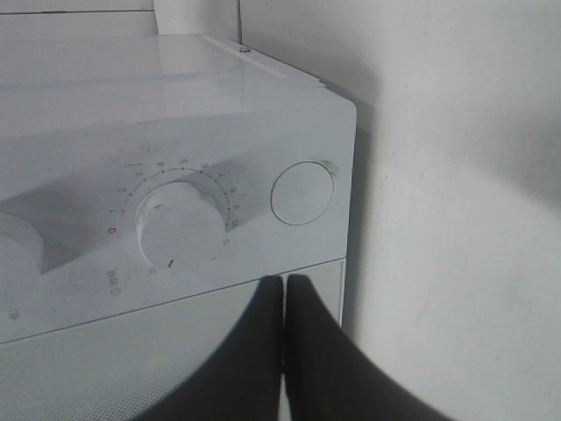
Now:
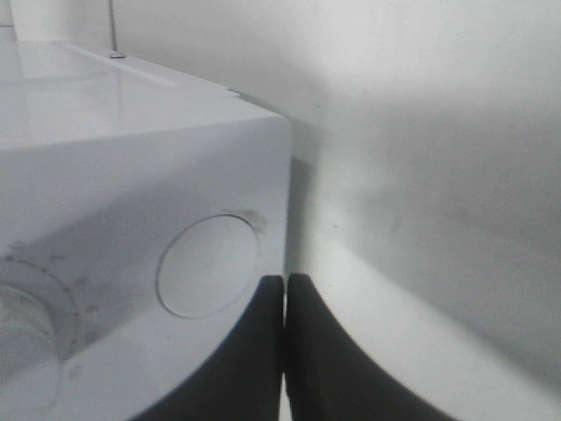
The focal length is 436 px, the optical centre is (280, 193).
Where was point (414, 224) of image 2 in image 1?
[429, 173]
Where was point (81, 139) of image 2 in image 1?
[238, 113]
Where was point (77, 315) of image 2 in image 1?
[229, 209]
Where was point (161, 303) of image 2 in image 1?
[273, 211]
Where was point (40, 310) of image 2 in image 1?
[214, 201]
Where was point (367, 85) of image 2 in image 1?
[408, 83]
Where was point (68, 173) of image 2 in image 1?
[231, 131]
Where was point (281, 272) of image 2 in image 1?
[348, 204]
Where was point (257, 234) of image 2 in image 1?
[332, 177]
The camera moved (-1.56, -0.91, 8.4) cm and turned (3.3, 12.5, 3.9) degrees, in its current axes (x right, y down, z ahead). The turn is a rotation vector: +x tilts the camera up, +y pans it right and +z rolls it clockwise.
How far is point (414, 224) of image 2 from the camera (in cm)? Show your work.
Same point in image 1: (429, 173)
Lens distortion: small
Without the rotation = (429, 173) rotated by (-3.3, -12.5, -3.9) degrees = (328, 192)
Parallax in x = 328 - 414 = -86 px
Pixels from centre = 328 - 280 = 48 px
Depth = (focal length · move right - pixels from centre · move ahead) / parallax = (436 · (-1.56) - 48 · 8.4) / (-86) = (-680.16 - 403.2) / (-86) = -1083.36 / (-86) = 12.6 cm
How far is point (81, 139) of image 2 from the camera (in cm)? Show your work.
Same point in image 1: (238, 113)
Lens distortion: small
Without the rotation = (238, 113) rotated by (-3.3, -12.5, -3.9) degrees = (134, 142)
Parallax in x = 134 - 81 = 53 px
Pixels from centre = 134 - 280 = -146 px
Depth = (focal length · move right - pixels from centre · move ahead) / parallax = (436 · (-1.56) - (-146) · 8.4) / 53 = (-680.16 - (-1226.4)) / 53 = 546.24 / 53 = 10.3 cm
